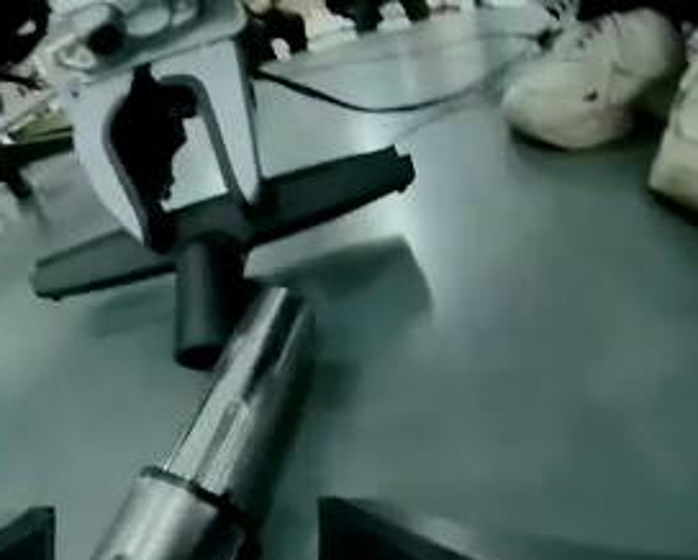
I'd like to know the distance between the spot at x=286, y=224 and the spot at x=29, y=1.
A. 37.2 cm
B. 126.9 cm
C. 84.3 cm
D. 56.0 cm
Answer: C
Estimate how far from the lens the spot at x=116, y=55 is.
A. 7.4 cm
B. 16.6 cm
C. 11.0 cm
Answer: B
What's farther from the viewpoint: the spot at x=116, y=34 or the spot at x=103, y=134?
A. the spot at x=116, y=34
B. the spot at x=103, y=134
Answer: B
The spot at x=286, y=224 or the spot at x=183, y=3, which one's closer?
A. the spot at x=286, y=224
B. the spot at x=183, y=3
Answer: B
